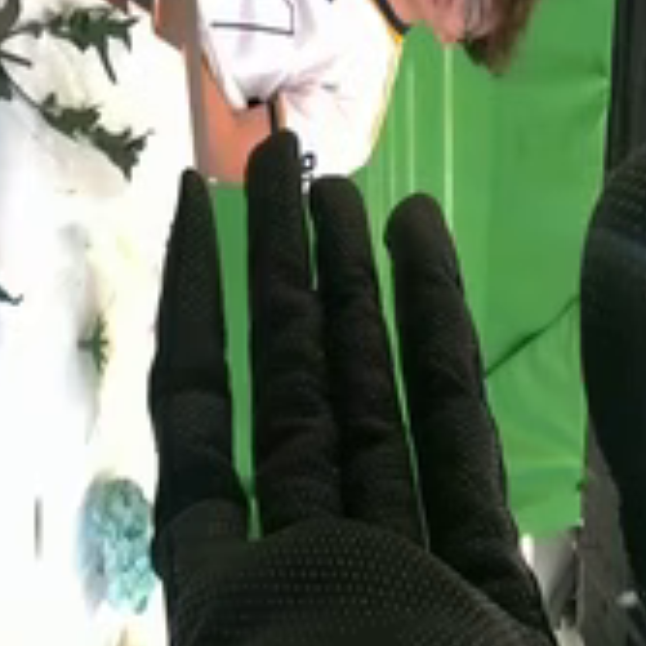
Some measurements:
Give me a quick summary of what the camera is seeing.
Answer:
A black-gloved hand with its fingers extended is in front of a green backdrop, with a person in a white top behind it and leafy sprigs on a bright white area at the left.
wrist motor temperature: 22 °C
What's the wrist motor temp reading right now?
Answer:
The wrist motor temperature reads 22 °C.
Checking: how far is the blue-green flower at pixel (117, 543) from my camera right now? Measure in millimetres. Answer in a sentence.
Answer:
The blue-green flower at pixel (117, 543) sits 242 mm from the camera.
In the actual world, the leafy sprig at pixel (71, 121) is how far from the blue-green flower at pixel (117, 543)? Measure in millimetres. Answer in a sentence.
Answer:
The leafy sprig at pixel (71, 121) and the blue-green flower at pixel (117, 543) sit about 135 mm from each other.
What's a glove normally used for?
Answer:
It's worn to cover and protect the hand.
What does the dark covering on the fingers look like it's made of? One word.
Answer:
Fabric
